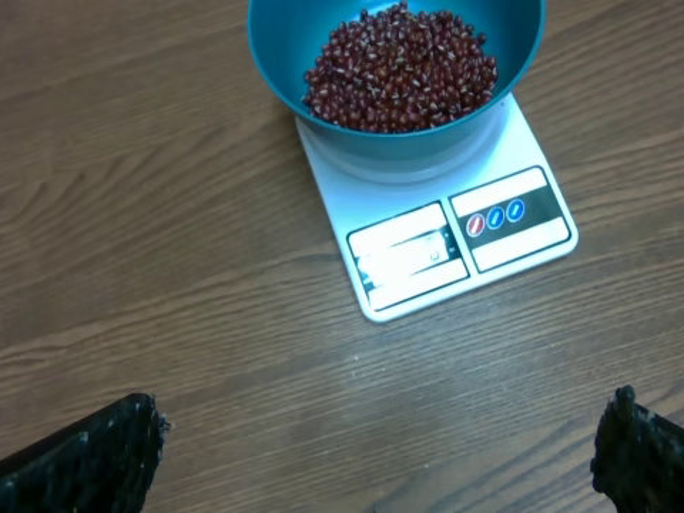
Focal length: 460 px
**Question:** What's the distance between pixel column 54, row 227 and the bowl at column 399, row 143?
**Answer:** They're about 0.280 m apart.

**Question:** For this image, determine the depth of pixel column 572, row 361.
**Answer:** It's 0.286 m away.

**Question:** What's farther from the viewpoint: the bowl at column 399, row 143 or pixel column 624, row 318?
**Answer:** The farther one is pixel column 624, row 318.

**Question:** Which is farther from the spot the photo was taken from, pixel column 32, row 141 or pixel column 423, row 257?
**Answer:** Pixel column 32, row 141 is more distant.

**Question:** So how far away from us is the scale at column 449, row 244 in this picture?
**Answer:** Roughly 0.302 m from the viewpoint.

